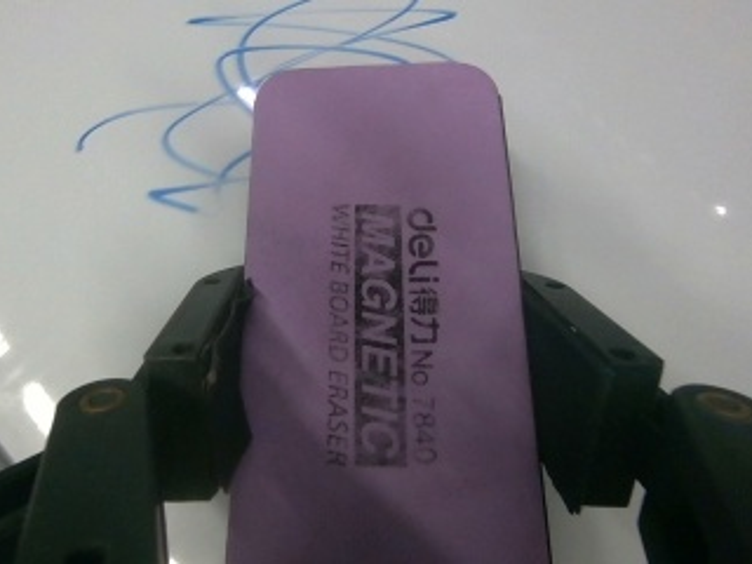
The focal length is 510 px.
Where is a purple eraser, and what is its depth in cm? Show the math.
Location: (386, 475)
Endpoints: (250, 313), (520, 313)
Apparent size = 520 - 250 = 270 px
Physical size ~ 4.3 cm
Distance = focal length * physical size / apparent size = 510 * 4.3 / 270 = 8.1 cm
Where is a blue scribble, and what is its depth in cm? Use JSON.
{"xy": [372, 43], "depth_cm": 14.4}
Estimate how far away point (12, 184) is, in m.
0.132
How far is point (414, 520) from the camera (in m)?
0.073
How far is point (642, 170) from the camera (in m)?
0.132
